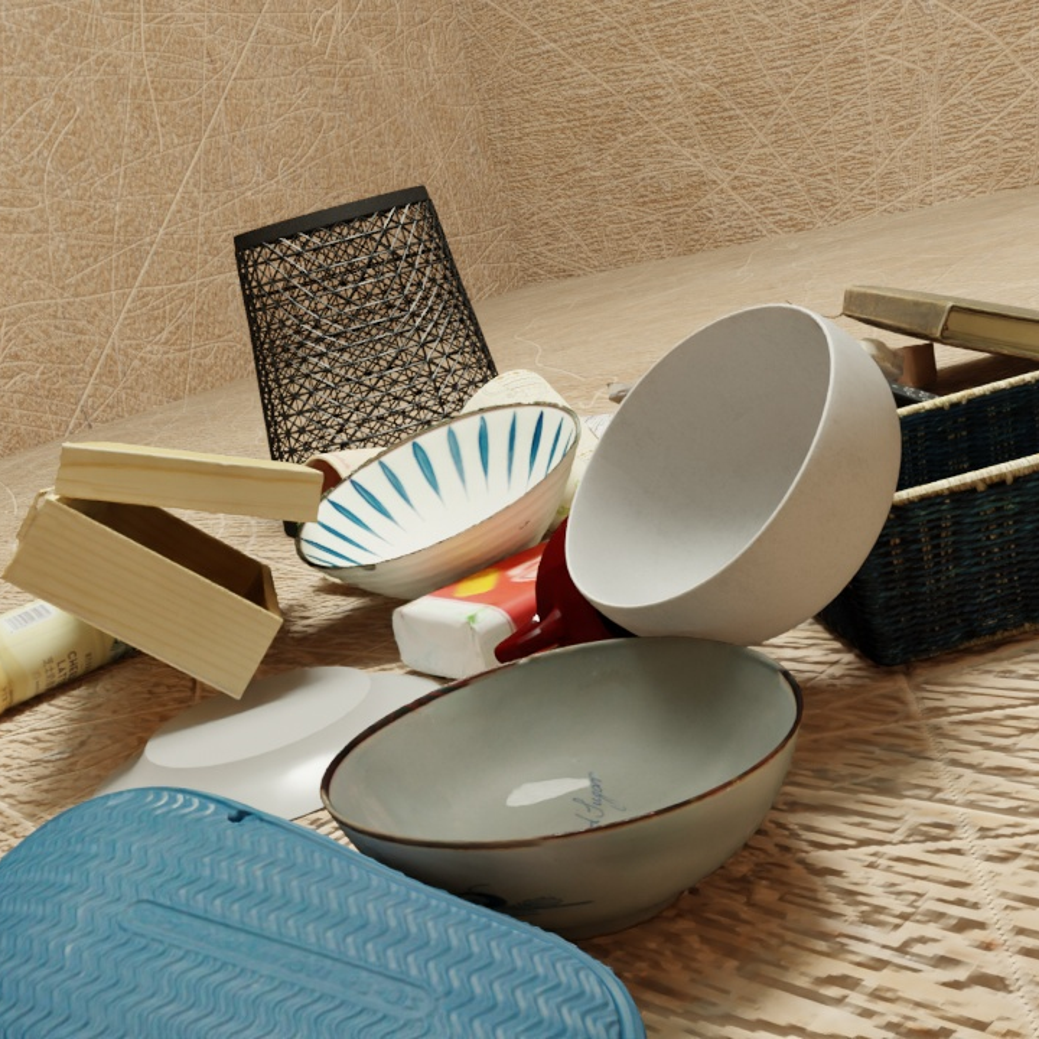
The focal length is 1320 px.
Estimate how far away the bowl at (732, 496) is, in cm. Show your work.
Endpoints: (745, 309), (745, 646)
True size ≈ 12.6 cm
Apparent size = 646 - 309 = 337 px
Distance from the camera = focal length · true size / apparent size = 1320 · 12.6 / 337 = 49.4 cm
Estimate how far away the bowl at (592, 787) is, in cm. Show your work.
Endpoints: (345, 836), (800, 686)
True size ≈ 14.9 cm
Apparent size = √((800 - 345)² + (836 - 686)²) = 479 px
Distance from the camera = focal length · true size / apparent size = 1320 · 14.9 / 479 = 41.1 cm
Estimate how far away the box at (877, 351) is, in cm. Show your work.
Endpoints: (607, 390), (932, 392)
True size ≈ 24.8 cm
Apparent size = √((932 - 607)² + (392 - 390)²) = 325 px
Distance from the camera = focal length · true size / apparent size = 1320 · 24.8 / 325 = 100.7 cm
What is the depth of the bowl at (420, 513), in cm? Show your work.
Endpoints: (299, 558), (581, 428)
True size ≈ 17.9 cm
Apparent size = √((581 - 299)² + (558 - 428)²) = 311 px
Distance from the camera = focal length · true size / apparent size = 1320 · 17.9 / 311 = 76.0 cm
